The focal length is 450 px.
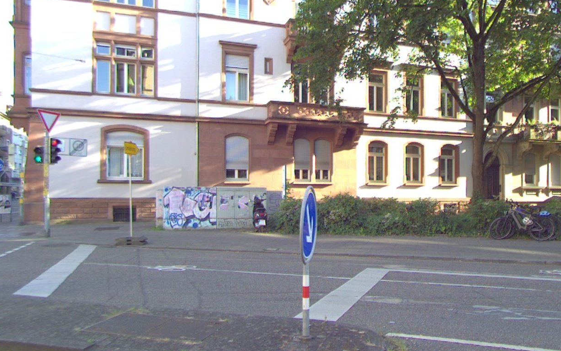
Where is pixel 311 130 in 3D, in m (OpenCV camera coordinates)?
(1.66, -2.31, 23.94)

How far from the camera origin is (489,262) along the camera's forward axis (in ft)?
32.3

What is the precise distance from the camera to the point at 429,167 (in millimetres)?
26096

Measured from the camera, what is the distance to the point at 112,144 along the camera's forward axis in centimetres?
2173

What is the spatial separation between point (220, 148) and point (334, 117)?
599 cm

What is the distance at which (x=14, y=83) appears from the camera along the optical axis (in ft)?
71.5

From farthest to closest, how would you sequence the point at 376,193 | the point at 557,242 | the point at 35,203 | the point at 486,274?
the point at 376,193, the point at 35,203, the point at 557,242, the point at 486,274

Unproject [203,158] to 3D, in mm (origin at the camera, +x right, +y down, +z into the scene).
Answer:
(-3715, -797, 22351)

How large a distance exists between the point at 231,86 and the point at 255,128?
2.46 meters

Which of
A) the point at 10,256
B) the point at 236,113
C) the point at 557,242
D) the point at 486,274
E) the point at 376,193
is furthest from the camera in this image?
the point at 376,193

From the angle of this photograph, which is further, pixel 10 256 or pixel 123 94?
pixel 123 94

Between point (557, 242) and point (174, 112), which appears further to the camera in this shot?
point (174, 112)

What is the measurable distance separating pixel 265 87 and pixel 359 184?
23.7ft

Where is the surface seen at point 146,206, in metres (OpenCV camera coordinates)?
(-6.24, 1.38, 21.63)

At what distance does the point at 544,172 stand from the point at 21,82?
30321 millimetres

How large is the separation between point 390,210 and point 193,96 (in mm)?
11320

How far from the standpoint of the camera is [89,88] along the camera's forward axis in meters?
21.2

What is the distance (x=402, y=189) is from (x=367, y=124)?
4163 millimetres

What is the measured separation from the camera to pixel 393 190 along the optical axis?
2538cm

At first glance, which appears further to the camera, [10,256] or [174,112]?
[174,112]

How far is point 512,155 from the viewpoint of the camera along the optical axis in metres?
27.9

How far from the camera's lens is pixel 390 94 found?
25471 millimetres

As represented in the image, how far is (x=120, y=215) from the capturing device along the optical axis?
2151 centimetres
